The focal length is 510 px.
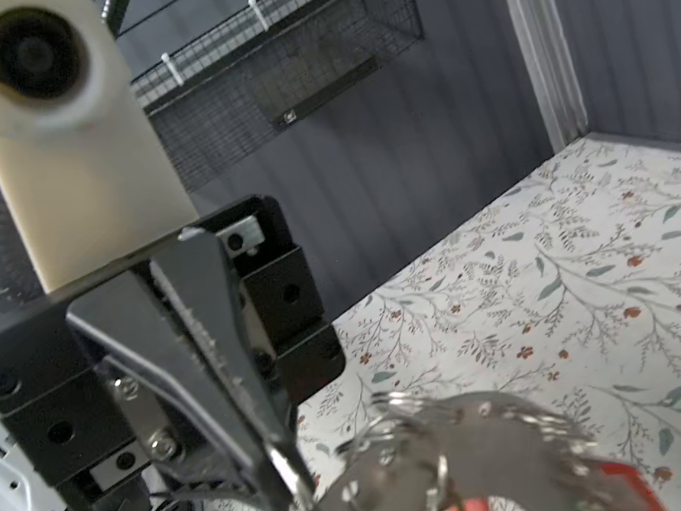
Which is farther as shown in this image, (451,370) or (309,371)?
(451,370)

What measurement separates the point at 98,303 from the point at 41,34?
62 millimetres

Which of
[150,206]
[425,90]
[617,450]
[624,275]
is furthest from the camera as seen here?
[425,90]

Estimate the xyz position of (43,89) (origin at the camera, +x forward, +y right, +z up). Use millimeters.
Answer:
(131, -71, 37)

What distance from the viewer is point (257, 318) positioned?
0.165 meters

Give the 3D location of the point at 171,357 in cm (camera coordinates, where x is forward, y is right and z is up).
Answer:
(12.2, -3.9, -2.3)

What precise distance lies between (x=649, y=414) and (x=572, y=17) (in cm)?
57.2

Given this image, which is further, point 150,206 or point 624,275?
point 624,275

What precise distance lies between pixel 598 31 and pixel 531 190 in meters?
0.219

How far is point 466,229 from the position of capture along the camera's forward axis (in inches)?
30.02

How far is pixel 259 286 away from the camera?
0.180 m

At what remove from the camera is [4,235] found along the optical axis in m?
0.172

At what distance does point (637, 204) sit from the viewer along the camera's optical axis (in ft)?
1.933

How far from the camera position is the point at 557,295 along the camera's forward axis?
0.542 meters

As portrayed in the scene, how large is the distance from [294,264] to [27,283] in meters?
0.087

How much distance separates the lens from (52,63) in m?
0.131

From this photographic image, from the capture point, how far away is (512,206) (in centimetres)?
74.0

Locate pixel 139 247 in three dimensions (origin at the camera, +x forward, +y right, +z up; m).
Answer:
(0.176, -0.066, 0.002)

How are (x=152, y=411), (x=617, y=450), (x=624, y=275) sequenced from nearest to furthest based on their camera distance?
1. (x=152, y=411)
2. (x=617, y=450)
3. (x=624, y=275)

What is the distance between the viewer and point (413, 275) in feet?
2.420

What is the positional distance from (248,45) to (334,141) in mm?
168

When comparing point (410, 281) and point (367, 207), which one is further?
point (367, 207)

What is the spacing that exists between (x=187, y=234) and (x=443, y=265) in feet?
1.925
